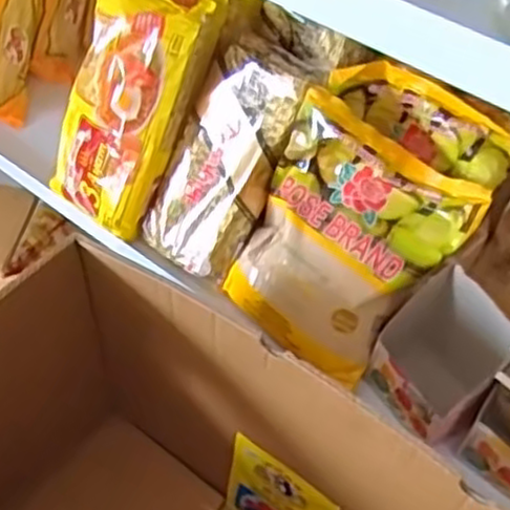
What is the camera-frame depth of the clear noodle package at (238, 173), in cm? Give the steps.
Edges: (279, 47), (180, 268)
Physical size parallel to the image plane ~ 21.8 cm
Apparent size = sqrt((279 - 180)**2 + (268 - 47)**2) = 242 px
Focal length ~ 750 px
Distance = focal length * physical size / apparent size = 750 * 21.8 / 242 = 67.6 cm
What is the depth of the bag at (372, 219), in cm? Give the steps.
Edges: (401, 147), (279, 345)
Physical size parallel to the image plane ~ 19.2 cm
Apparent size = sqrt((401 - 279)**2 + (345 - 147)**2) = 233 px
Distance = focal length * physical size / apparent size = 750 * 19.2 / 233 = 61.8 cm
